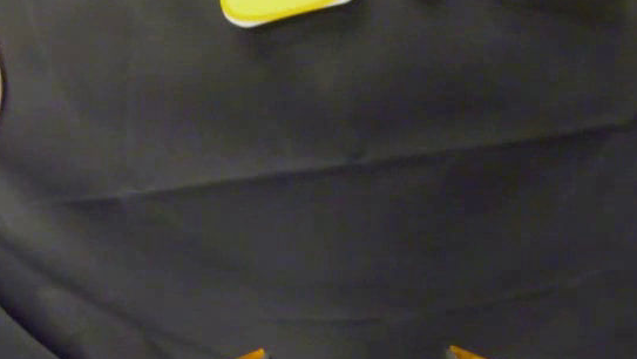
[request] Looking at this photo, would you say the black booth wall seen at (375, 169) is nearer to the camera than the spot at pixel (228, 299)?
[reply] yes
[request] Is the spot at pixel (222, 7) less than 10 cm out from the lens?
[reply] no
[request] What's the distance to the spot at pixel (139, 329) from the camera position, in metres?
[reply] Approximately 0.628 m.
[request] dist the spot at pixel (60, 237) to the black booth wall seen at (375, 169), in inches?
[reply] Somewhere around 20.8 in.
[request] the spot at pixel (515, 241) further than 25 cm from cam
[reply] yes
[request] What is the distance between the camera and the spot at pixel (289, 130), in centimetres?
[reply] 36.8 cm.
